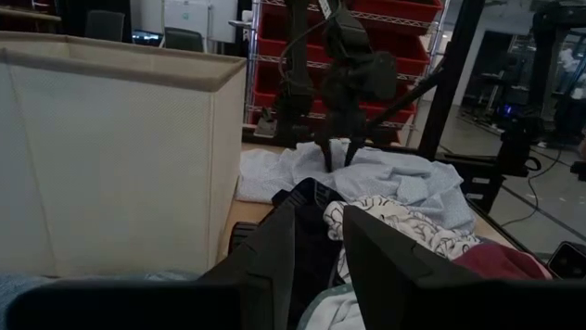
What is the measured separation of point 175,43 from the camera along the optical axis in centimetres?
376.4

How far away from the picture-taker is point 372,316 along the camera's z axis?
0.079m

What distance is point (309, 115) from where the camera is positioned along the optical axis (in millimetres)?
785

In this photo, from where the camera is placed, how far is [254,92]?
84.72 inches

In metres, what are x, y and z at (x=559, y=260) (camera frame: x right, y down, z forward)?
(0.344, 0.124, 0.381)

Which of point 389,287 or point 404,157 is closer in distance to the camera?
point 389,287

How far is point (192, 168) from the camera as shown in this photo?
0.766ft

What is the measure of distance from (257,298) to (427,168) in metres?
0.542

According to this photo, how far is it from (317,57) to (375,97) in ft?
5.416

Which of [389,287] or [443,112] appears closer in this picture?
[389,287]

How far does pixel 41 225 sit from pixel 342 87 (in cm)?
43.9

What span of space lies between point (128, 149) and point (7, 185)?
0.103 m

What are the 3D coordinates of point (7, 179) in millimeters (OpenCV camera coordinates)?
(-219, 11, 229)

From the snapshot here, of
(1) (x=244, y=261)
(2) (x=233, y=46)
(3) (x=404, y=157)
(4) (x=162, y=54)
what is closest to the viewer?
(1) (x=244, y=261)

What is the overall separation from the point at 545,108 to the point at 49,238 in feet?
2.987

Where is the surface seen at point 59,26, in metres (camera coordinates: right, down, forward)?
(-2.648, -1.574, 3.400)

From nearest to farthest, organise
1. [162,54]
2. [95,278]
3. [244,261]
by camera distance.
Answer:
[244,261] < [95,278] < [162,54]

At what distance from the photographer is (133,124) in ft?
0.707

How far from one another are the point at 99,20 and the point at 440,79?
405.4cm

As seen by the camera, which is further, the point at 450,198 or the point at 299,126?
the point at 299,126

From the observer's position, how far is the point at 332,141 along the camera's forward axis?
58.4 cm

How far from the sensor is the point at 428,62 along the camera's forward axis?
2018mm

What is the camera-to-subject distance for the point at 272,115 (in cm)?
91.7
